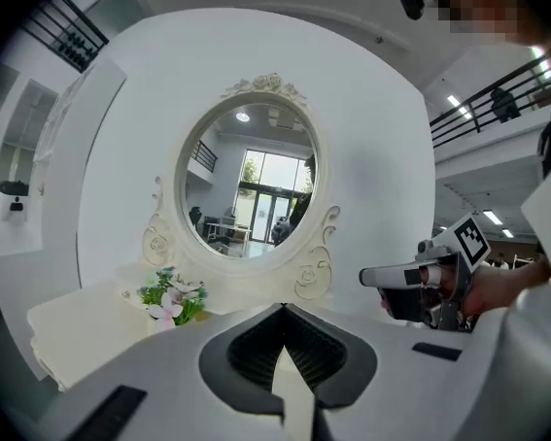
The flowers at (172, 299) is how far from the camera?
approx. 9.0 inches
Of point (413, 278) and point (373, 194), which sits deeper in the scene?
point (373, 194)
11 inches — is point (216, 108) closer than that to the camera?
no
